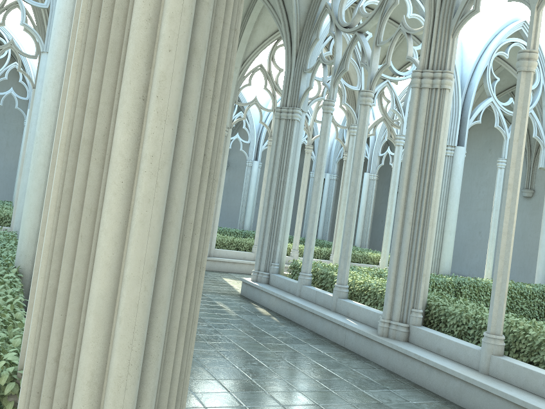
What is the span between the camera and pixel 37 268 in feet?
9.03

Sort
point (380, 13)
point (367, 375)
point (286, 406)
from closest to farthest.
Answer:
1. point (286, 406)
2. point (367, 375)
3. point (380, 13)

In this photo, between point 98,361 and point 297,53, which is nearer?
point 98,361

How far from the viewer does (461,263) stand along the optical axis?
24381 mm

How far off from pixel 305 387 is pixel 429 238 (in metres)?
2.74

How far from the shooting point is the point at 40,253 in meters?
2.76

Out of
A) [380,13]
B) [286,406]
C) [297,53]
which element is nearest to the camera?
[286,406]

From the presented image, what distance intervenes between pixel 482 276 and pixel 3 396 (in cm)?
2278

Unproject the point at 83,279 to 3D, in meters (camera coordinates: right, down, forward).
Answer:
(-0.77, 0.30, 2.35)

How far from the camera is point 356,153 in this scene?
9437mm

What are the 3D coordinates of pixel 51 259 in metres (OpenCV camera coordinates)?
(-0.91, 0.22, 2.38)

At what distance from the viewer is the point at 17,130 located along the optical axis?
25731 mm

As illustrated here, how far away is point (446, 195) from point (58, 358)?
41.5 ft

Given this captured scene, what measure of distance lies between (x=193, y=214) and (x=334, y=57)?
28.9 ft

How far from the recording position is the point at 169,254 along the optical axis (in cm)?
239

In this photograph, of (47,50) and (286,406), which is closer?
(286,406)

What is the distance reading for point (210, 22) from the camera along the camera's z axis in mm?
2456

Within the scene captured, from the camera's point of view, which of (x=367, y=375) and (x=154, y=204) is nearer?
(x=154, y=204)

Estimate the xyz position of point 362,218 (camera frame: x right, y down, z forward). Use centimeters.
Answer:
(377, 61, 2384)

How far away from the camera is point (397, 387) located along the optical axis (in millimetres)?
6664

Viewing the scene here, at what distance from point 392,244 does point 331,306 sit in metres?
2.08

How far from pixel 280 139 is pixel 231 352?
575 cm

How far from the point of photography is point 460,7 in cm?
765
